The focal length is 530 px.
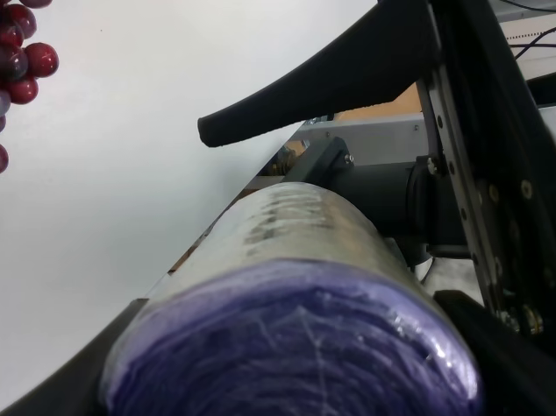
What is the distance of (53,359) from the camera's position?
0.35 m

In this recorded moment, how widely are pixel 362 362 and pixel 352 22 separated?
0.65 meters

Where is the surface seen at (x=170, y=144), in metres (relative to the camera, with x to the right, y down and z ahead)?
(-0.085, -0.050, 0.427)

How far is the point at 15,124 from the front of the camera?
32.6 cm

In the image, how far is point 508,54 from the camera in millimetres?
103

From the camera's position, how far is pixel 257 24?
0.51m

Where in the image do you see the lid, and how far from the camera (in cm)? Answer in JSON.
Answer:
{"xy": [296, 356], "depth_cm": 7.1}

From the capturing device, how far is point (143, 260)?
1.338 feet

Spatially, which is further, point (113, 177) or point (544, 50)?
point (544, 50)

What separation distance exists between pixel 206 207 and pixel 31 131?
16.2 centimetres

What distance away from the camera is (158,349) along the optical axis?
7.1 centimetres

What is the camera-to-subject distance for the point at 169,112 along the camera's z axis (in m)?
0.42

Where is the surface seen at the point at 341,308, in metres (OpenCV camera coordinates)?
(0.008, 0.013, 0.071)

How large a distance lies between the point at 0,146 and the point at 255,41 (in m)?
0.29

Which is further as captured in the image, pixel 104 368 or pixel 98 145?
pixel 98 145

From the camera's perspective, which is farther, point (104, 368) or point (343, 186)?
point (343, 186)

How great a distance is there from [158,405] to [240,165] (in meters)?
0.43

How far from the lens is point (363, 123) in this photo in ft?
2.89
